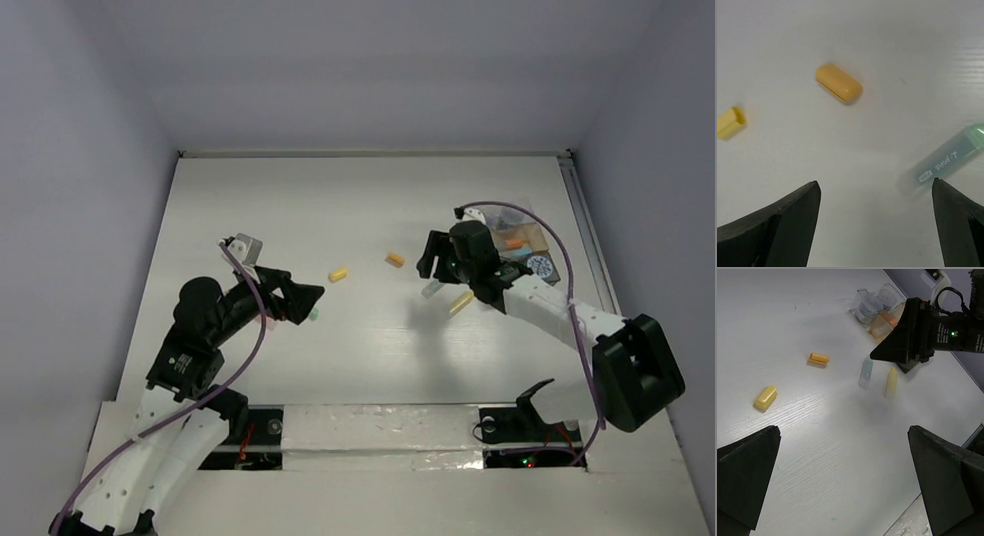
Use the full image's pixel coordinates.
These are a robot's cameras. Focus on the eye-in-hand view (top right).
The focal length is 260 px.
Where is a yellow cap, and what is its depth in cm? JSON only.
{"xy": [728, 122], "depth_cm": 27.9}
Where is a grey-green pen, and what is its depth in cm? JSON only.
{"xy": [956, 155], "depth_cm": 21.0}
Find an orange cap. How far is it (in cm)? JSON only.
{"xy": [839, 81], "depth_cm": 22.9}
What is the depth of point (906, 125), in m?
0.230
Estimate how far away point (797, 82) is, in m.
0.264
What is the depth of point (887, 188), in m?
0.240
